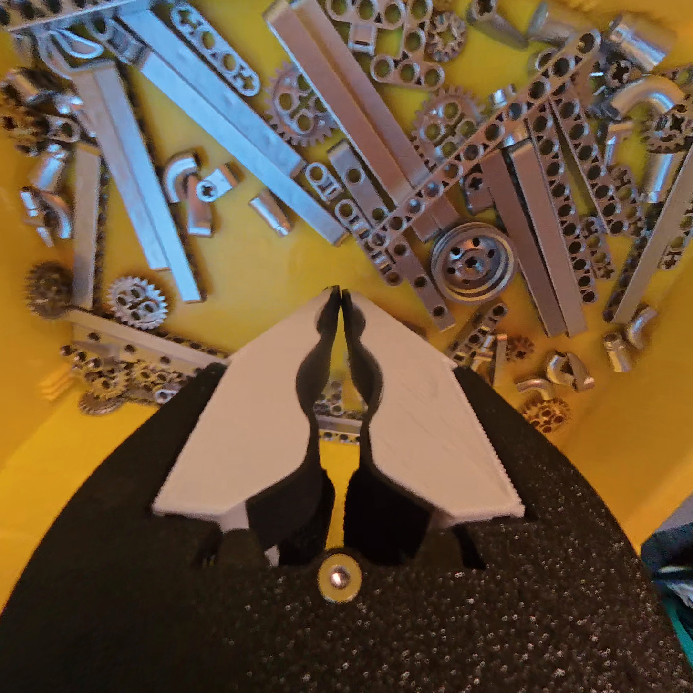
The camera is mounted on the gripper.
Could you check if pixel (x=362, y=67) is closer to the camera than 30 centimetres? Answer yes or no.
yes
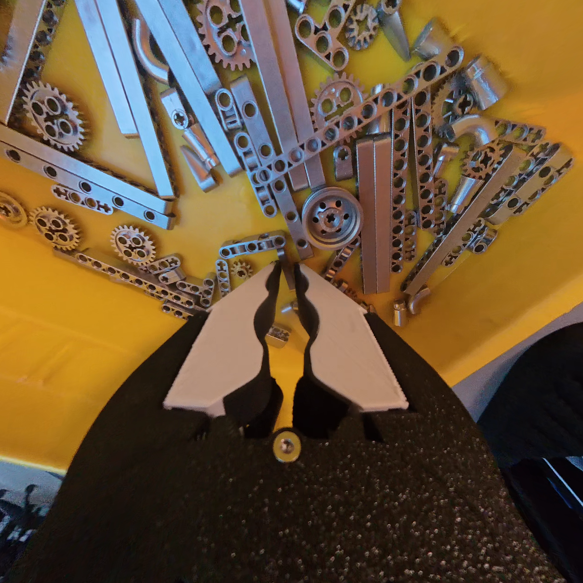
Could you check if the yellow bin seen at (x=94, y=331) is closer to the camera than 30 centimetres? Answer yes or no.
yes
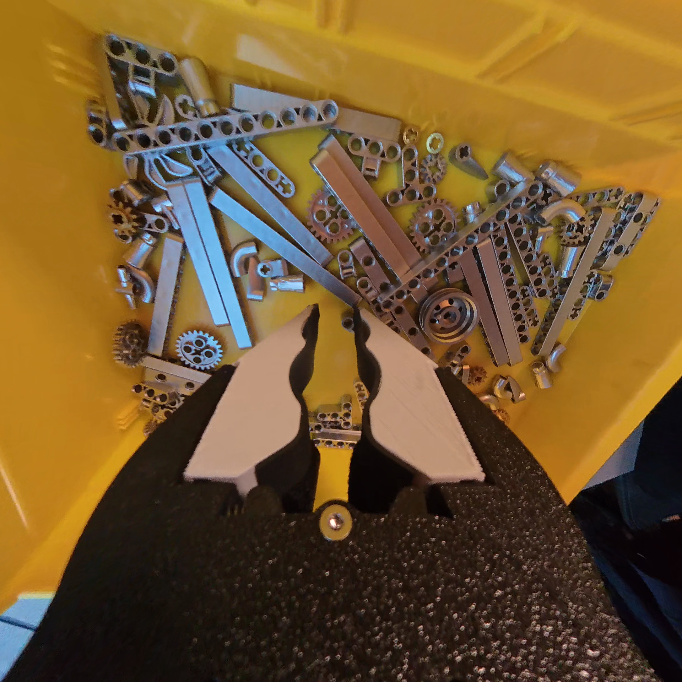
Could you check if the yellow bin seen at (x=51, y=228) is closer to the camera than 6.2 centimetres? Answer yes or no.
no
